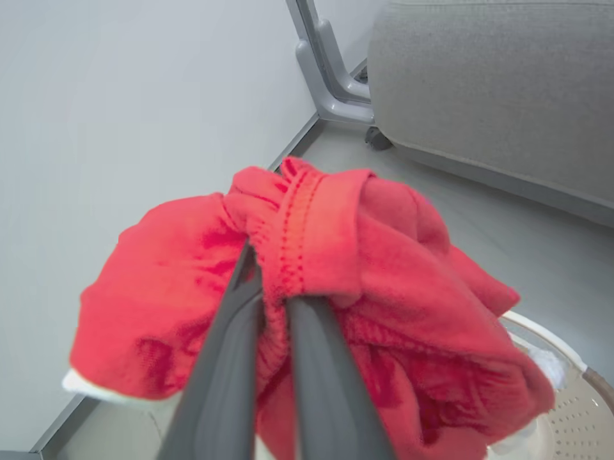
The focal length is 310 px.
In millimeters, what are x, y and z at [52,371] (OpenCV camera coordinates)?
(-468, 263, 533)

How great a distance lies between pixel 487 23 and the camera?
35.2 centimetres

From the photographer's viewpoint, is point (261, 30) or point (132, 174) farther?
point (261, 30)

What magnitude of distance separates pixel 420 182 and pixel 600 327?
366 mm

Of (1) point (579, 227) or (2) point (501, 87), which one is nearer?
(2) point (501, 87)

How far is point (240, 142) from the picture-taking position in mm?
654

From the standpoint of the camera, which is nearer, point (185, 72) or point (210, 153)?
point (185, 72)

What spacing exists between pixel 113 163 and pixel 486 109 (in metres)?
0.55

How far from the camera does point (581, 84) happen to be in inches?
12.69

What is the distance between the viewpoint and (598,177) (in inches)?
14.98

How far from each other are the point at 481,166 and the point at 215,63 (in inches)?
18.90

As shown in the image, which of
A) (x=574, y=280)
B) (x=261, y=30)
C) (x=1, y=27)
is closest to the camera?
(x=1, y=27)

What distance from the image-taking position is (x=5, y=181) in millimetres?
381

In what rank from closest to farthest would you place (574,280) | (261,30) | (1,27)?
(1,27) < (574,280) < (261,30)

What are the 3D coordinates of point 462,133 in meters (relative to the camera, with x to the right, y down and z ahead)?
(0.227, -0.143, 0.469)

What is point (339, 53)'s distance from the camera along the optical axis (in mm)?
755

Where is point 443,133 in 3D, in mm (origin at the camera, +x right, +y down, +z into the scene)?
(210, -149, 492)

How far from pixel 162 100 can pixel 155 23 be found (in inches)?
4.44

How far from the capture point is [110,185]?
0.49 metres

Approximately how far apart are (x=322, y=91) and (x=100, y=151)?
52.5 cm

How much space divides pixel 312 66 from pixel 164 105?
0.37 metres

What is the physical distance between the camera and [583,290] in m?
0.47

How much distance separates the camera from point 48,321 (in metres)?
0.50
